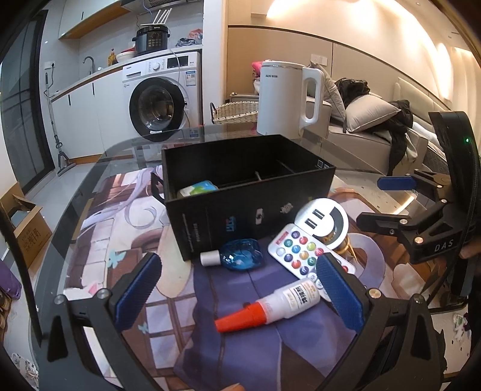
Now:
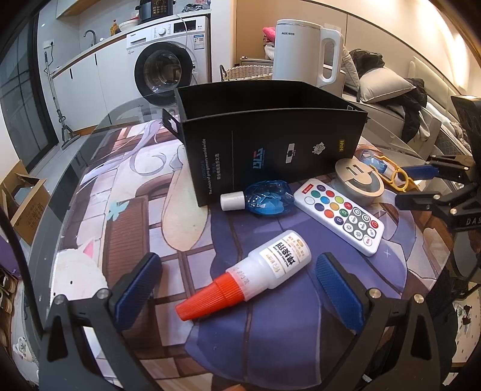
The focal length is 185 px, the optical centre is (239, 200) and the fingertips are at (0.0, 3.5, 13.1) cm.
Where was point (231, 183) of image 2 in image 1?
[209, 242]
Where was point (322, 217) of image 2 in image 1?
[289, 268]
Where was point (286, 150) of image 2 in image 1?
[255, 214]
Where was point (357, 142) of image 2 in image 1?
[328, 191]
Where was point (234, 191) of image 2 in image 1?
[212, 249]
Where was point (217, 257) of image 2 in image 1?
[198, 303]
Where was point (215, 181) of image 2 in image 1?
[196, 242]
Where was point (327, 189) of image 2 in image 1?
[301, 236]
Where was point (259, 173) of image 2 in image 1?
[233, 234]
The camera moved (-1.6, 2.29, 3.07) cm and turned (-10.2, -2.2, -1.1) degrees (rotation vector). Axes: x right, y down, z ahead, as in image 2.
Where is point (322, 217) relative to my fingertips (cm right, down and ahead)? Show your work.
Same point in image 1: (289, 268)
Lens distortion: too large to triangulate
Depth ~ 13.6 cm
Right of the camera ~ 6.6 cm
Down from the camera ~ 1.3 cm
Offset = (right, down, depth) - fingertips = (6.6, 1.3, 13.6) - (0.0, 3.5, 13.1) = (6.6, -2.2, 0.5) cm
Between the fingers? no
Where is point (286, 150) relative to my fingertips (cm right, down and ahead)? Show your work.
Same point in image 1: (255, 214)
Lens distortion: too large to triangulate
Depth ~ 14.1 cm
Right of the camera ~ 3.7 cm
Down from the camera ~ -4.0 cm
Offset = (right, down, depth) - fingertips = (3.7, -4.0, 14.1) - (0.0, 3.5, 13.1) = (3.7, -7.5, 1.0) cm
Between the fingers? no
